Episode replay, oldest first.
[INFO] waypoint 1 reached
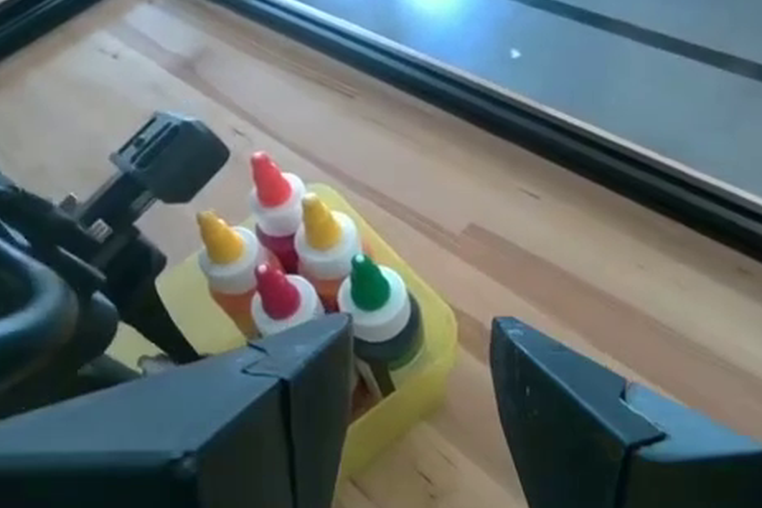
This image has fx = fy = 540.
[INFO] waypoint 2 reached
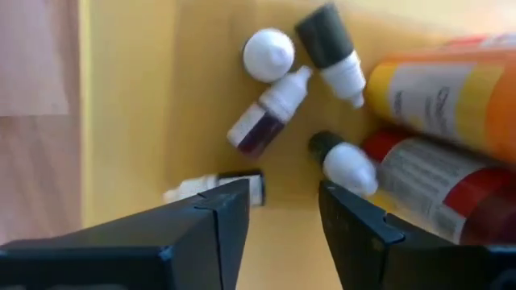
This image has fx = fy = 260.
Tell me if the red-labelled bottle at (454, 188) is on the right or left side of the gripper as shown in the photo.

right

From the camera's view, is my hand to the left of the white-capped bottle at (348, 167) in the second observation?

yes

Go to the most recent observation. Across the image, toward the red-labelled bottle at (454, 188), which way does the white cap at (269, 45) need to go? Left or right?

right

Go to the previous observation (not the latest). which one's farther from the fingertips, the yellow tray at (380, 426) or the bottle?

yellow tray

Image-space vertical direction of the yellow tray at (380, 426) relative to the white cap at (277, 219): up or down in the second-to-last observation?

down

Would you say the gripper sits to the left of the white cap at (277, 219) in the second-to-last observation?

no

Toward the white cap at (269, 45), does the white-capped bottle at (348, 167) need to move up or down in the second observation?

up

